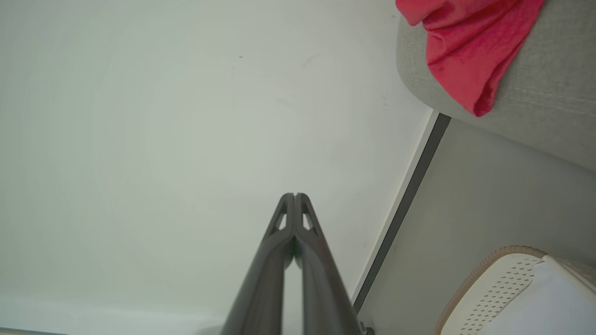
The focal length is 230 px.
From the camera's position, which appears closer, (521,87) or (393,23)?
(521,87)

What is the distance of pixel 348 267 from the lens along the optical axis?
2.857 feet

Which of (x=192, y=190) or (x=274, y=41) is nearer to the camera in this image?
(x=274, y=41)

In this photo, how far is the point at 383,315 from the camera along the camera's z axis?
0.848 meters

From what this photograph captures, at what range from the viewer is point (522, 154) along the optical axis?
0.449 metres

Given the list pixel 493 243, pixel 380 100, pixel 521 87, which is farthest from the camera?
pixel 380 100

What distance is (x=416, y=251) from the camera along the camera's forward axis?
28.78 inches

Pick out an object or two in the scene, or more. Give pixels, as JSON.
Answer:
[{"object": "seat", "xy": [549, 93]}]

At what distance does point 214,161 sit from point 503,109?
62.3 cm

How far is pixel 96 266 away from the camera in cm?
80.6

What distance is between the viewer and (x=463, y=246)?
562mm

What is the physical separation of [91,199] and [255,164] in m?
0.527

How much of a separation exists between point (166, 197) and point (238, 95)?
390 millimetres

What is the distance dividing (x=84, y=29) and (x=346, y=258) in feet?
3.262

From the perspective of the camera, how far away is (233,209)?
0.727 meters

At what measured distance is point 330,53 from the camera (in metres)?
0.544

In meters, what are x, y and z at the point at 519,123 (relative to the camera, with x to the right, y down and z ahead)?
(0.196, -0.055, 0.190)

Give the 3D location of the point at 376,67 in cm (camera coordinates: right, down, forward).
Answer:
(20.2, -30.1, 56.4)
